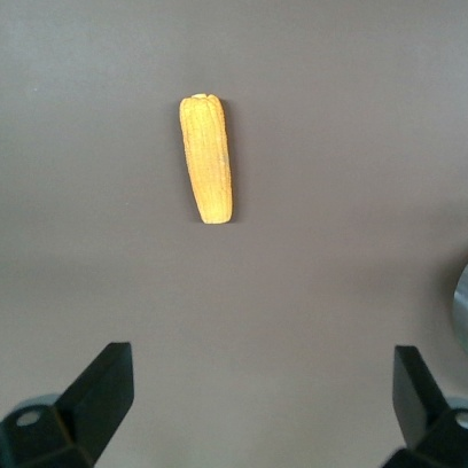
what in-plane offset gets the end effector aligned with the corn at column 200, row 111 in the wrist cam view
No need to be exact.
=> Left 96 mm, up 113 mm.
